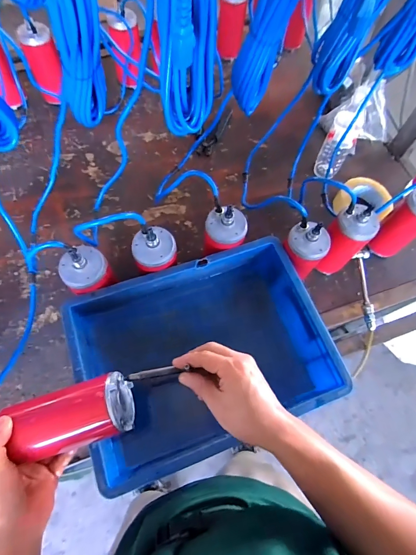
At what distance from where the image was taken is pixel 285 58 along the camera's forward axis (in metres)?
1.000

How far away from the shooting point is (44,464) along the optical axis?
1.398 feet

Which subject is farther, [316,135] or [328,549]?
[316,135]

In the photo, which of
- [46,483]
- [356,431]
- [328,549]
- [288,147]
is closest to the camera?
[328,549]

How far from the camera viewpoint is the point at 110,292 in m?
0.522

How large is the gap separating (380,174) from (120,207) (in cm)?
70.8

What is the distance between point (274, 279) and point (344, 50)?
0.374 m

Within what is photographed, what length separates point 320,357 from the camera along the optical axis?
1.777 ft

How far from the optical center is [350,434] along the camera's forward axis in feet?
4.192

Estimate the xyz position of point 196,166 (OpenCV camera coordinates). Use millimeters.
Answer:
(-30, -288, 812)

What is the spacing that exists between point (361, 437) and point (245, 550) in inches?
47.31

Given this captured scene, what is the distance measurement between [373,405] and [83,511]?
4.047 feet

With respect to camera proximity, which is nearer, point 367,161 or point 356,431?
point 367,161

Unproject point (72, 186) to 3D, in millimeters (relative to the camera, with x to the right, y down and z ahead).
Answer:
(-334, -224, 767)

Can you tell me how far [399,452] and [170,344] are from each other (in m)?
1.218

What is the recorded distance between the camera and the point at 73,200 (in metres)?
0.749

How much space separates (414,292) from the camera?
0.708m

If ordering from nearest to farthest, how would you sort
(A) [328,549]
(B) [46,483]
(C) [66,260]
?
(A) [328,549], (B) [46,483], (C) [66,260]

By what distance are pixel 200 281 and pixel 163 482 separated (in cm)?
99.2

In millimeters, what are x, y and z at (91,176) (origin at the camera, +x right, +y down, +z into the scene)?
(-291, -253, 783)

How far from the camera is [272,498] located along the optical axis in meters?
0.424

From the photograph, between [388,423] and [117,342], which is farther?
[388,423]

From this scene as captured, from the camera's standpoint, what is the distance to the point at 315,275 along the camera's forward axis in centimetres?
71.4
